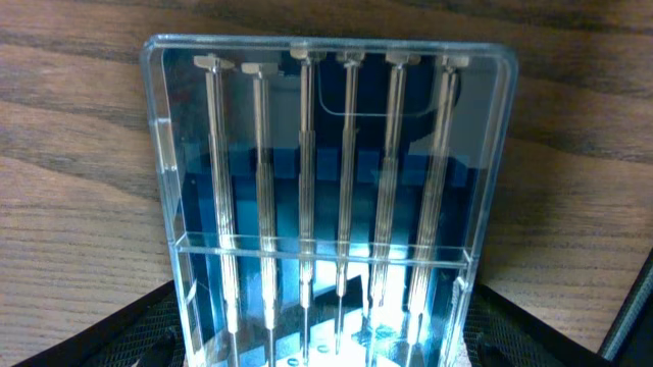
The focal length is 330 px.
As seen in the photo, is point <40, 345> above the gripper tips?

no

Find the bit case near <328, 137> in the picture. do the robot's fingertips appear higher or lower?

lower

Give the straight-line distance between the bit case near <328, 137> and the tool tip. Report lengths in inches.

2

